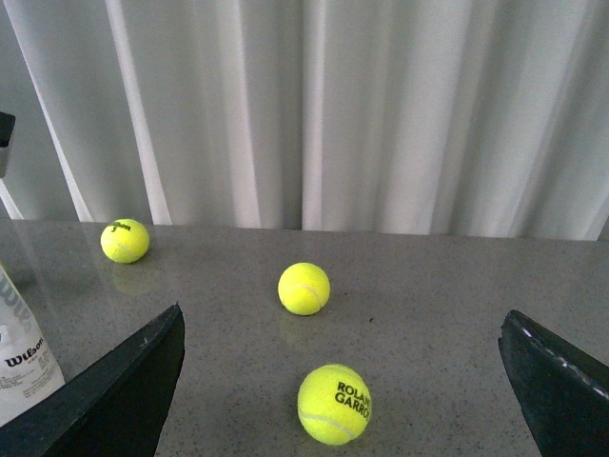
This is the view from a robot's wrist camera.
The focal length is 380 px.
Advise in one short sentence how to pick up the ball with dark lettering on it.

Close the jaws evenly around the middle of the ball and squeeze gently so it doesn't roll away.

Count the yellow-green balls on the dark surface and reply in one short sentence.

There are three yellow-green balls on the dark surface.

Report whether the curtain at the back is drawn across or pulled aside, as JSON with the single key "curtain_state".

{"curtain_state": "drawn across"}

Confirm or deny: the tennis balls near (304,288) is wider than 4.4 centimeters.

Yes

